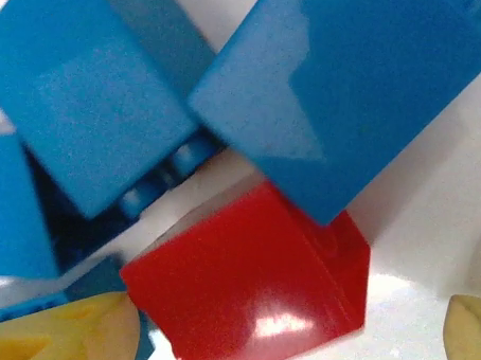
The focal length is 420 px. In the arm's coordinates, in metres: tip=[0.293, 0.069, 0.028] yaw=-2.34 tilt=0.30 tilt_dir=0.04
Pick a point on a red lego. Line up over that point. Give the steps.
Red lego: pixel (256, 283)
Going straight down, the gripper lands at: (292, 315)
Error right in the picture ≈ -0.003 m
Error up in the picture ≈ 0.016 m
Picture right, in the arm's axes = (cos(yaw), sin(yaw)) = (cos(-2.34), sin(-2.34)) = (-0.696, -0.718)
Picture up, in the arm's axes = (-sin(yaw), cos(yaw)) = (0.718, -0.696)
Move = error right · picture right + error up · picture up = -0.003 · (-0.696, -0.718) + 0.016 · (0.718, -0.696) = (0.014, -0.009) m
New position = tip + move = (0.293, 0.069) + (0.014, -0.009) = (0.307, 0.060) m
Length of the move = √(0.014² + (-0.009)²) = 0.017 m
Already lined up (within 0.02 m)? 0.017 < 0.02, so yes
